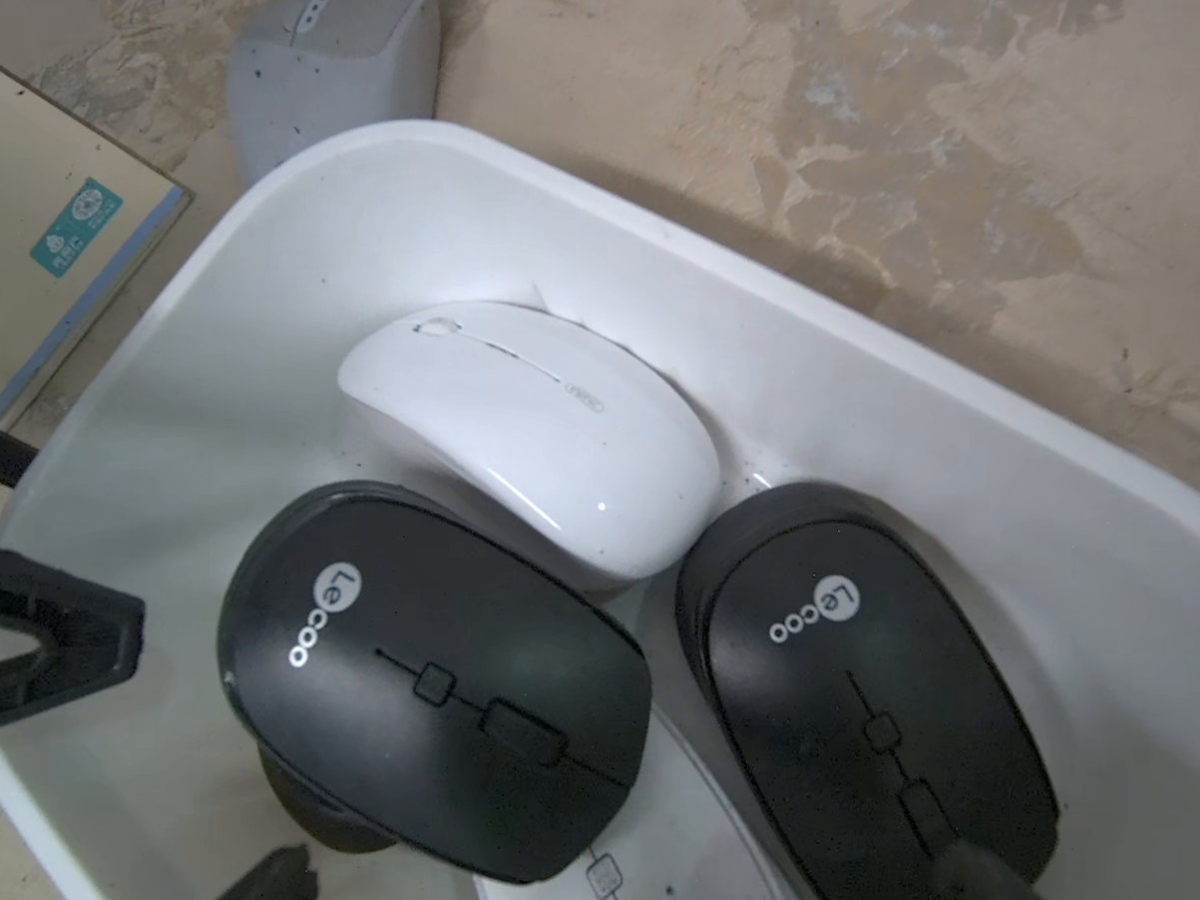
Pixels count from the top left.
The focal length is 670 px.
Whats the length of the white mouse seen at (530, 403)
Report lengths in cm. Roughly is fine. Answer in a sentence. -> The true length of the white mouse seen at (530, 403), not its pixel size, is 10 cm.
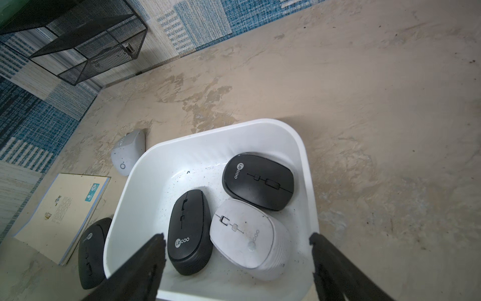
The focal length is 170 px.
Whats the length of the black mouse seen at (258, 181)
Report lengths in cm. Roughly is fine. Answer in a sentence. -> The true length of the black mouse seen at (258, 181), not its pixel size, is 9 cm.
